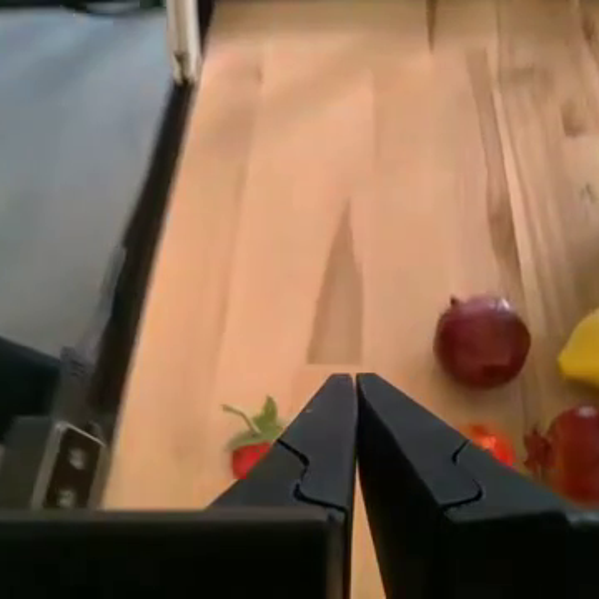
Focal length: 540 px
Is the dark red apple seen at <483, 341> less than 3 cm in width? True or false?
false
Does the dark red apple seen at <483, 341> need moving right or left to be centred horizontally in the frame?
left
